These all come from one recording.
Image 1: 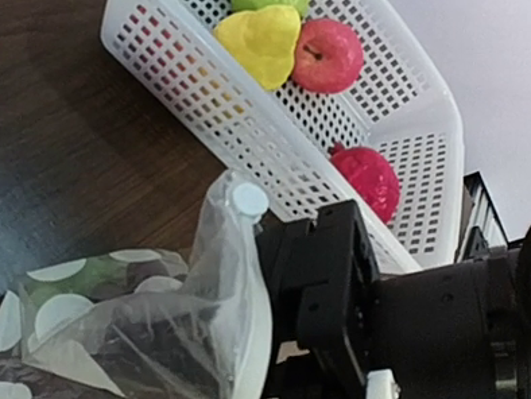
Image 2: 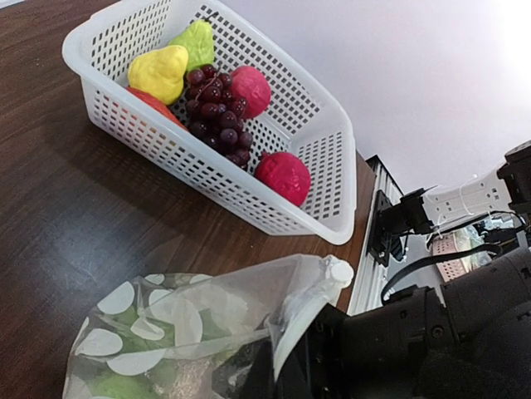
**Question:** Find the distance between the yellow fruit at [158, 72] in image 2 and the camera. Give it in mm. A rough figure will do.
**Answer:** Close to 260mm.

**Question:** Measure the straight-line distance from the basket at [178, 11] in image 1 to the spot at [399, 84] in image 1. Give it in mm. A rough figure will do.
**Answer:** Estimated: 320mm.

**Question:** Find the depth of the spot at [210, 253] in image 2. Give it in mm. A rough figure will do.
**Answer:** Estimated at 300mm.

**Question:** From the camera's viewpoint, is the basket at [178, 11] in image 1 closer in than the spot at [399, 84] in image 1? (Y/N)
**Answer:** Y

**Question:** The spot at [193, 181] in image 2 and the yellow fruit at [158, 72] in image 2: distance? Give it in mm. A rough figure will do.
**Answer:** About 127mm, straight-line.

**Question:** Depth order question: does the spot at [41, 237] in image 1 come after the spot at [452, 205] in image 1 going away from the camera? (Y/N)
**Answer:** N

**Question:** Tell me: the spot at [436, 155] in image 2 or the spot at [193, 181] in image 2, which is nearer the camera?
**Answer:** The spot at [193, 181] in image 2 is nearer.

